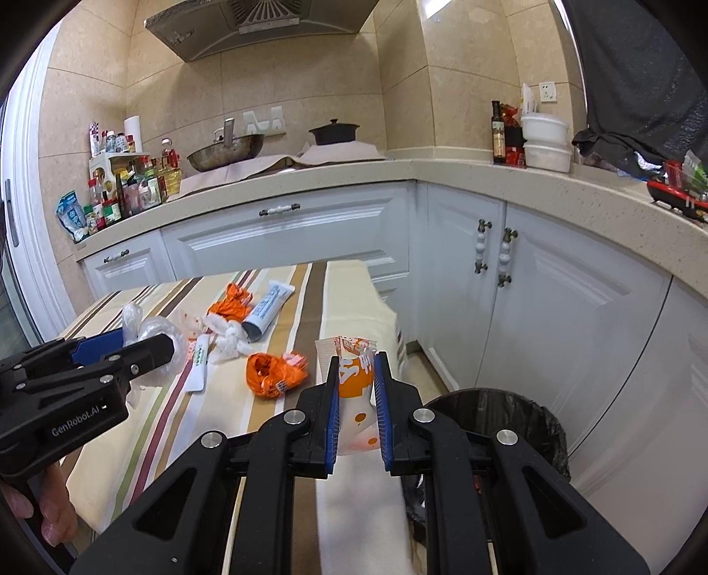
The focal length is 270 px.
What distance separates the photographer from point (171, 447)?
0.175 metres

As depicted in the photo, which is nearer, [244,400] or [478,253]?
[244,400]

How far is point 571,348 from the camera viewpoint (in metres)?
0.331

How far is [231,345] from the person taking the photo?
0.923 ft

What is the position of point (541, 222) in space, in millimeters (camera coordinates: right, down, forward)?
(296, -122, 353)

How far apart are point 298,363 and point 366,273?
25.8cm

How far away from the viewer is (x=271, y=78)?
91.7 centimetres

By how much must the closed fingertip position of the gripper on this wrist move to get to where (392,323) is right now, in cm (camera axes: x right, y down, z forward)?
(4.2, -0.4, 21.0)

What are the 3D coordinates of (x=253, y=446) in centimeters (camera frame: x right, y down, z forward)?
(-2.8, 4.0, 6.2)

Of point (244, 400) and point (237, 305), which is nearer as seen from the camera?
point (244, 400)

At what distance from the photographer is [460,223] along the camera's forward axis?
1.961 ft

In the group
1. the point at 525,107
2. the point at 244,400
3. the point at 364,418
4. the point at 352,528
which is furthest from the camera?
the point at 525,107

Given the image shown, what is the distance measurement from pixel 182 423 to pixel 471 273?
2.033ft

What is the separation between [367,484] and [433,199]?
704 mm

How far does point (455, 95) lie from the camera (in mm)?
708

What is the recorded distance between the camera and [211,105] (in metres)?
0.903

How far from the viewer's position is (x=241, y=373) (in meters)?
0.265

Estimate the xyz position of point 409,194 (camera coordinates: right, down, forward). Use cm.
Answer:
(15.9, -31.8, 78.8)

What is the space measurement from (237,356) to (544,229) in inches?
18.79

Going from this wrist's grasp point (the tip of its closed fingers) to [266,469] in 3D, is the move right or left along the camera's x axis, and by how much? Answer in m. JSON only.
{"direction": "left", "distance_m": 0.023}

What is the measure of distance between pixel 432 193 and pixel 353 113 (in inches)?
29.94

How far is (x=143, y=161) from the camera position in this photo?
0.773 meters

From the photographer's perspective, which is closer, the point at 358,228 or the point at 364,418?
the point at 364,418

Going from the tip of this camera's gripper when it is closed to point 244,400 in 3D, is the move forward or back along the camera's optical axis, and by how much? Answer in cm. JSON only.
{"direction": "forward", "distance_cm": 10.3}

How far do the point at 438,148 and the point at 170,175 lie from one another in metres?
1.017

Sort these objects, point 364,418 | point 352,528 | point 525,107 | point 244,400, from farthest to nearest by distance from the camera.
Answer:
point 525,107
point 244,400
point 352,528
point 364,418

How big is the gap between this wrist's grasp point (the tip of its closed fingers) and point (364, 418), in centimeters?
3.2
